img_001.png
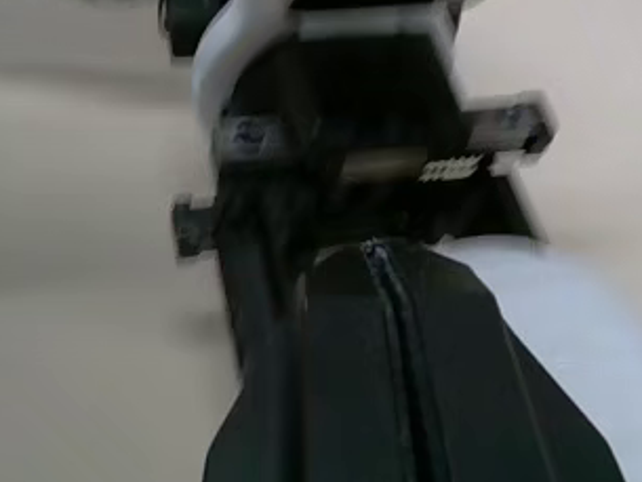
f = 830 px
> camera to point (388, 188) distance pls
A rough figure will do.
7 inches
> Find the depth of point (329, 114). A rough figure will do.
6 inches
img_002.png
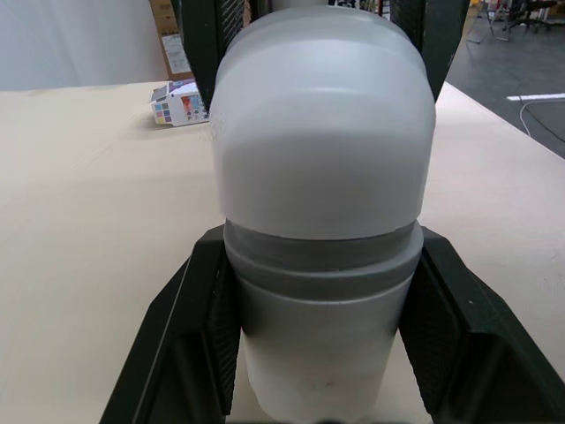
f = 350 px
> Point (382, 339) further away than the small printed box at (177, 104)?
no
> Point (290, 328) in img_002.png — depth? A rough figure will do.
3 inches
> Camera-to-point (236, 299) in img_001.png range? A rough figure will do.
7 inches
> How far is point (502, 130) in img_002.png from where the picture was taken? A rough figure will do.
12 inches
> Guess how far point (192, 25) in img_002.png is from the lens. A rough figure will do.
3 inches
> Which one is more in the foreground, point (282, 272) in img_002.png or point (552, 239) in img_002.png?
point (282, 272) in img_002.png
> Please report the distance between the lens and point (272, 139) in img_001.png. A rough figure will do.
7 inches
